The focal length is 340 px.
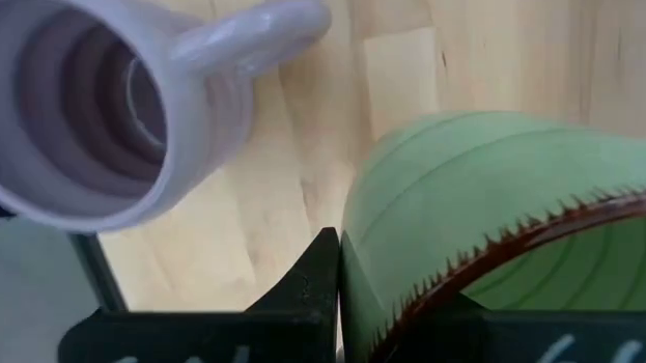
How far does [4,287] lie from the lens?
0.239 meters

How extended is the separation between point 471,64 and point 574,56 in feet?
0.196

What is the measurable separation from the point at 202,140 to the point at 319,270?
71mm

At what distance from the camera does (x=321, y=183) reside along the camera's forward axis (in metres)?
0.217

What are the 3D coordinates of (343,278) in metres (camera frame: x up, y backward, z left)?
(-0.025, -0.086, -0.005)

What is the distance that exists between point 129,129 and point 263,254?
11.3 centimetres

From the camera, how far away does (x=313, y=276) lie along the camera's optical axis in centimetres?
7.1

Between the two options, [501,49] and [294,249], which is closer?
[501,49]

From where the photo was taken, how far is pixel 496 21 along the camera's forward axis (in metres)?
0.190

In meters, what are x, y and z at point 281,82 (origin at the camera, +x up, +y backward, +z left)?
(0.058, -0.198, 0.025)

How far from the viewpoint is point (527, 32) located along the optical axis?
0.192 metres

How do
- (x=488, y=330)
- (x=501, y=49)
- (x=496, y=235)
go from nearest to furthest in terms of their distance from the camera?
(x=488, y=330) < (x=496, y=235) < (x=501, y=49)

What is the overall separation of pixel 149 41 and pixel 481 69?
0.178m

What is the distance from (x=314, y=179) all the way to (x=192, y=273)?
0.111 meters

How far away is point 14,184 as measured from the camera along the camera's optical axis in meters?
0.103

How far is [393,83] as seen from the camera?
20.0 centimetres

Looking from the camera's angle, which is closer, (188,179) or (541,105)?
(188,179)

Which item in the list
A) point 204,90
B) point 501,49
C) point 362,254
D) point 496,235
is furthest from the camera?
point 501,49

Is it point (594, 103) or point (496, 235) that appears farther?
point (594, 103)

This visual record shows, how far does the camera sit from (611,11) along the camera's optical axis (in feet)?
0.624

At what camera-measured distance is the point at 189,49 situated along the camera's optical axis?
9.9cm

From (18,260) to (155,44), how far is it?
0.777 ft

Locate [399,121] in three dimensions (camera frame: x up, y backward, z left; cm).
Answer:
(3.7, -20.6, -4.7)
